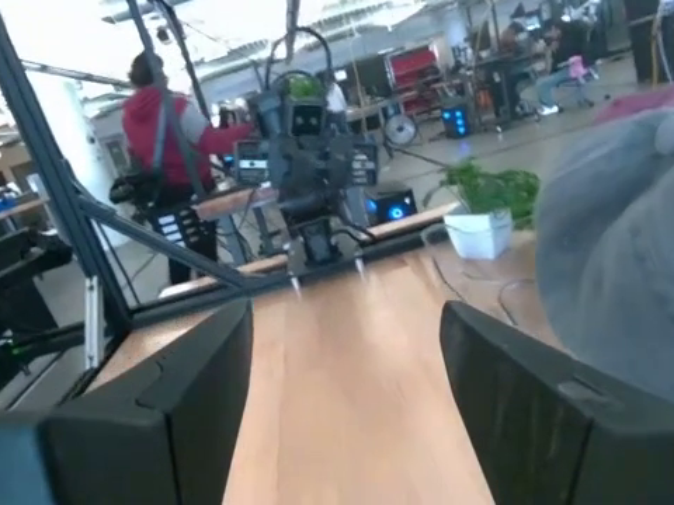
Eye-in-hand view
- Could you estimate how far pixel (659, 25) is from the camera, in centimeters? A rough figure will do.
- Somewhere near 283 centimeters.
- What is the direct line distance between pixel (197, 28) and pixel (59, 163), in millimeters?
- About 3470 millimeters.
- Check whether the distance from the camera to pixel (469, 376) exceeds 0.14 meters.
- no
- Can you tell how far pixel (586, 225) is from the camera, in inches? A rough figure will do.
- About 9 inches from the camera.
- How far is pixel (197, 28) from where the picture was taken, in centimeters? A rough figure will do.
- Roughly 363 centimeters from the viewpoint.
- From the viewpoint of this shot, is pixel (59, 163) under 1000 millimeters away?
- yes
